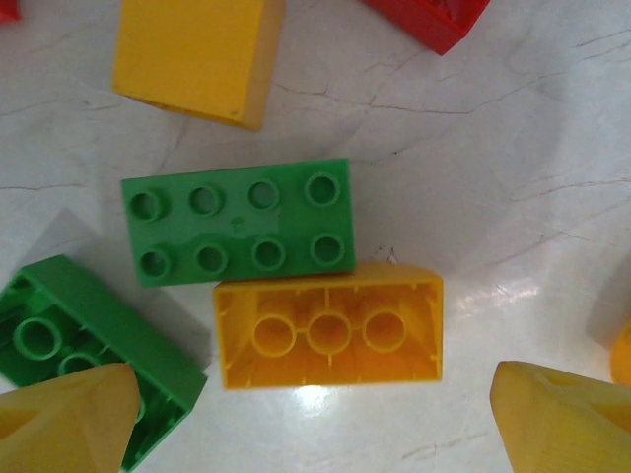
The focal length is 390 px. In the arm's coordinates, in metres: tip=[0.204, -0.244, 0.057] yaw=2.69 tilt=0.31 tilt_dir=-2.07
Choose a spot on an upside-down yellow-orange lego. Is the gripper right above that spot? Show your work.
Upside-down yellow-orange lego: at (328, 327)
Where the gripper would land: (311, 349)
Offset right in the image ~ 0.005 m
Offset up in the image ~ 0.005 m
Image right, in the arm's axes = (cos(yaw), sin(yaw)) = (cos(2.69), sin(2.69)) = (-0.900, 0.436)
Image up, in the arm's axes = (-sin(yaw), cos(yaw)) = (-0.436, -0.900)
Move = offset right * image right + offset up * image up = 0.005 * (-0.900, 0.436) + 0.005 * (-0.436, -0.900) = (-0.007, -0.002) m
Goal = tip + move = (0.204, -0.244) + (-0.007, -0.002) = (0.197, -0.246) m
Distance to move = sqrt((-0.007)**2 + (-0.002)**2) = 0.007 m
Lined up (within 0.02 m)? 0.007 < 0.02, so yes
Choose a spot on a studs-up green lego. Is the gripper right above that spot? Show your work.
Studs-up green lego: at (240, 222)
Where the gripper would land: (311, 349)
Offset right in the image ~ -0.019 m
Offset up in the image ~ 0.037 m
Image right, in the arm's axes = (cos(yaw), sin(yaw)) = (cos(2.69), sin(2.69)) = (-0.900, 0.436)
Image up, in the arm's axes = (-sin(yaw), cos(yaw)) = (-0.436, -0.900)
Move = offset right * image right + offset up * image up = -0.019 * (-0.900, 0.436) + 0.037 * (-0.436, -0.900) = (0.001, -0.042) m
Goal = tip + move = (0.204, -0.244) + (0.001, -0.042) = (0.205, -0.286) m
Distance to move = sqrt(0.001**2 + (-0.042)**2) = 0.042 m
Lined up (within 0.02 m)? 0.042 >= 0.02, so no
